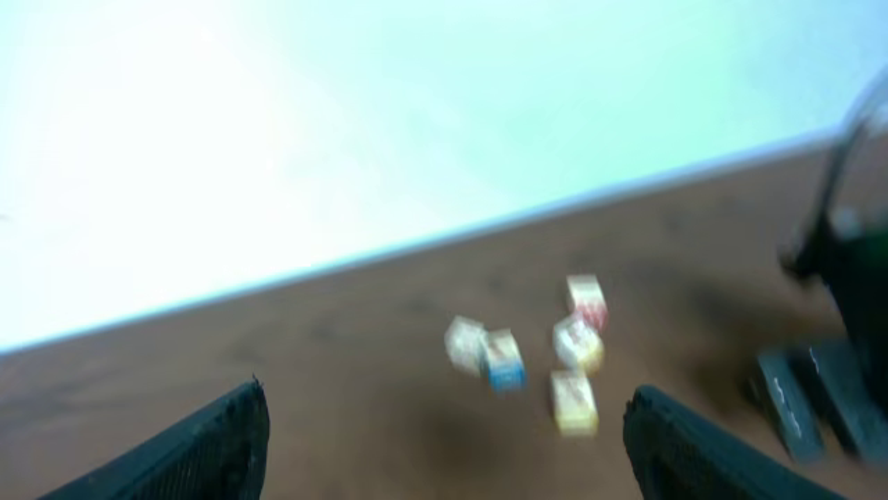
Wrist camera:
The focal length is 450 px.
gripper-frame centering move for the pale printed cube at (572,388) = Right by 11 centimetres / down by 21 centimetres.
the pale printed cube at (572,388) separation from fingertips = 33 centimetres.
